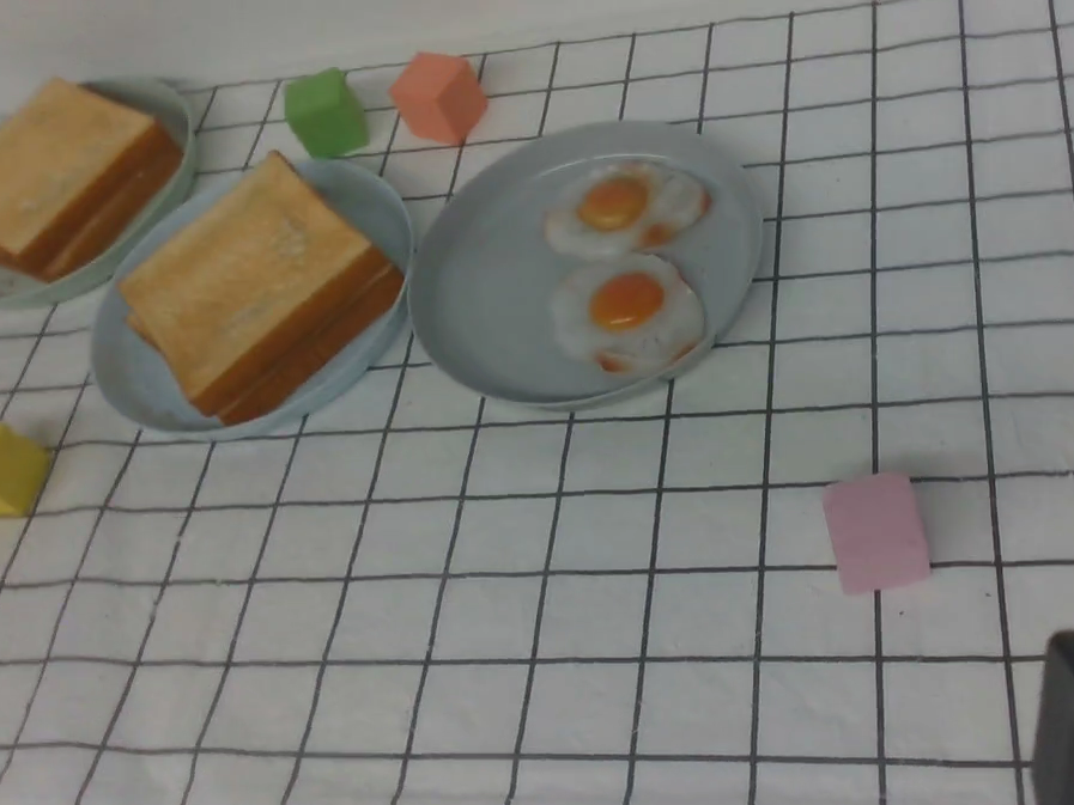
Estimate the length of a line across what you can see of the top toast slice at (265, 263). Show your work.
True size ≈ 11.1 cm
Opposite edges: (163, 353), (330, 208)
Size in the image = √((330 - 163)² + (353 - 208)²) = 221 px
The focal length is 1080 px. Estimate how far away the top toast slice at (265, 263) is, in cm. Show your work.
Distance = focal length × true size / size in the image = 1080 × 11.1 / 221 = 54.2 cm
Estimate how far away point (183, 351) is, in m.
0.54
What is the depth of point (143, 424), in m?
0.56
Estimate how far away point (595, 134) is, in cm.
59.7
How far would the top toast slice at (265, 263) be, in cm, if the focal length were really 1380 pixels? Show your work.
Distance = focal length × true size / size in the image = 1380 × 11.1 / 221 = 69.3 cm
